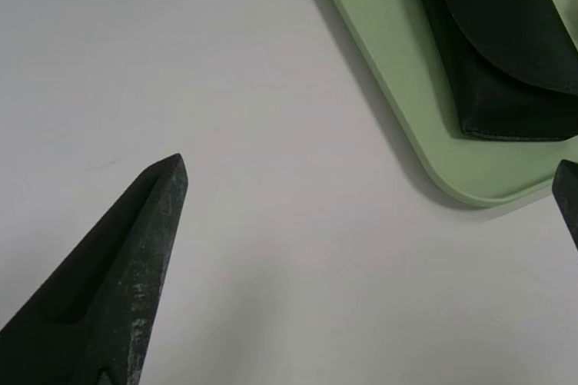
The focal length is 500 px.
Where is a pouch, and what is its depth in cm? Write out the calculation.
Pixel: (500, 31)
Opposite edges: (435, 45), (554, 7)
Apparent span = √((554 − 435)² + (45 − 7)²) = 125 px
True span ≈ 6.7 cm
Depth = focal length × true span / apparent span = 500 × 6.7 / 125 = 26.8 cm
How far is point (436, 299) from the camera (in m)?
0.238
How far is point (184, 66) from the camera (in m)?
0.268
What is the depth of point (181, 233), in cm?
23.2
